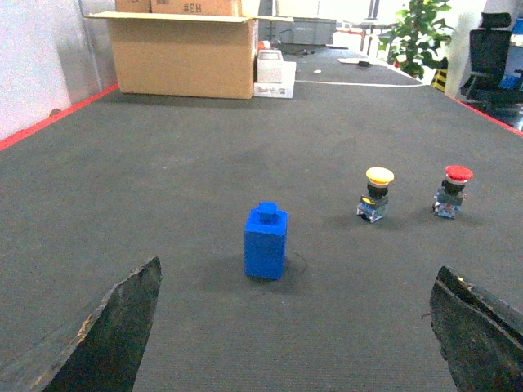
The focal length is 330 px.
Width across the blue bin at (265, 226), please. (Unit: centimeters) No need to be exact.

5

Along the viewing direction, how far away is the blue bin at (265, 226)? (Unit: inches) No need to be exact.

15

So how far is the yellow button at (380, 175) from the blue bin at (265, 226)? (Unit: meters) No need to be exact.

0.20

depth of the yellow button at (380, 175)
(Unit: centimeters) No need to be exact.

47

